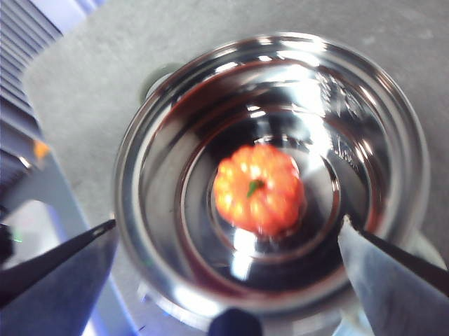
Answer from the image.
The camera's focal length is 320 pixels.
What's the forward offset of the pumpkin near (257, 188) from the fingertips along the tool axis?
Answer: approx. 121 millimetres
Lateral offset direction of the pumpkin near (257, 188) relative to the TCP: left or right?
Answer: right
